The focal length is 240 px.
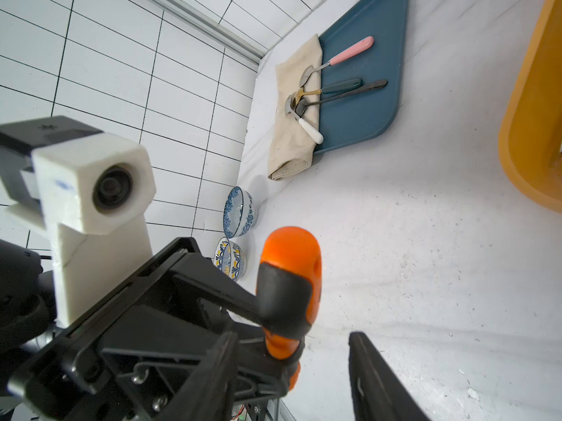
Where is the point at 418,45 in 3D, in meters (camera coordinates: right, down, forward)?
(0.171, -0.192, 0.286)

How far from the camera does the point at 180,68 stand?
2.246 feet

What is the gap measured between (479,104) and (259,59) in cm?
70.7

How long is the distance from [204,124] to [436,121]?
0.64 meters

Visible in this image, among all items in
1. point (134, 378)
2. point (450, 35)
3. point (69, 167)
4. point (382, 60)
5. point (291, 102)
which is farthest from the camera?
point (291, 102)

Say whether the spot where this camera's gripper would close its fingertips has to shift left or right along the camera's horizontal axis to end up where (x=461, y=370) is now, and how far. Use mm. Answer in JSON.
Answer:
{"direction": "right", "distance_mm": 156}

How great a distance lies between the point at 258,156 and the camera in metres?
0.65

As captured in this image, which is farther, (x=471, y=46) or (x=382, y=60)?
(x=382, y=60)

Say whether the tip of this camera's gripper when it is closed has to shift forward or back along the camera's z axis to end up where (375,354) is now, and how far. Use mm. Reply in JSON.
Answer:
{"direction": "back", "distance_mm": 18}

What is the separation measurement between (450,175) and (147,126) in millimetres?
706

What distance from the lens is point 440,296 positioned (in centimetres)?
22.4

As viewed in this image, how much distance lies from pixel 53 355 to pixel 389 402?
0.417ft

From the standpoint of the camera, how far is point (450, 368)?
0.21 meters

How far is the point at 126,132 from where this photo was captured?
2.088 ft

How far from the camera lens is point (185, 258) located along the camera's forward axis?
147mm

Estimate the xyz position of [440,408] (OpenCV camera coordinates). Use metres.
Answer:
(0.148, 0.172, 0.211)

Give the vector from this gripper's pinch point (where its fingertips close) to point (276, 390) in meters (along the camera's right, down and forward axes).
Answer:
(-0.007, 0.024, 0.011)

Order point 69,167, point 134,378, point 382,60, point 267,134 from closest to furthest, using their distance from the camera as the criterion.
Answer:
point 69,167, point 134,378, point 382,60, point 267,134

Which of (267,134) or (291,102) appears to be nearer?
(291,102)

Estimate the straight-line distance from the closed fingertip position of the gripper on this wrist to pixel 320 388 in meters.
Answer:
0.31

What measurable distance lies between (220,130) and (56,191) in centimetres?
71.6

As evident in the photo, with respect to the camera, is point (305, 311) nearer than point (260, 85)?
Yes

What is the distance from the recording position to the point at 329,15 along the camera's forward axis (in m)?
0.46

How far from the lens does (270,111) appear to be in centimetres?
62.2

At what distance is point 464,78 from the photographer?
9.25 inches

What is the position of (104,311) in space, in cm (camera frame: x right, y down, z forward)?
(-8.0, 4.3, 11.1)

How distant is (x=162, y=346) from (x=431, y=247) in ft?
0.81
